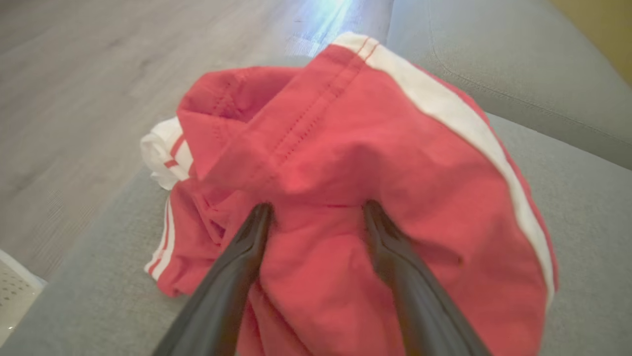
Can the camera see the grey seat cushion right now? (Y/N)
Y.

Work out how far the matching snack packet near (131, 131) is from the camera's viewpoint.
No matching snack packet in view.

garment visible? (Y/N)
Y.

